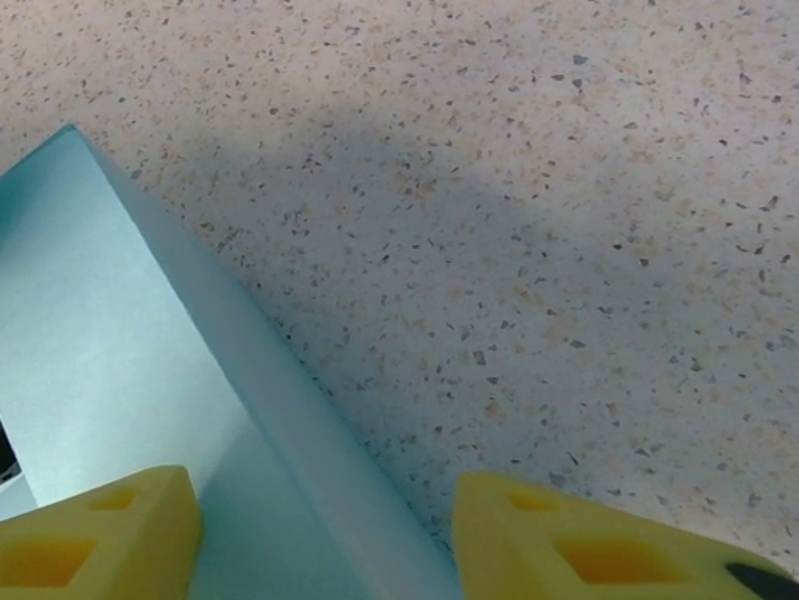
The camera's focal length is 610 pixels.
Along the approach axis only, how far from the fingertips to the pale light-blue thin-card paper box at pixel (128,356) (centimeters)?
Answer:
2.0 cm
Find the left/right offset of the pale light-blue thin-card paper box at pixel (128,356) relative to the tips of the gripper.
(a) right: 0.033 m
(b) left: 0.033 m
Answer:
b
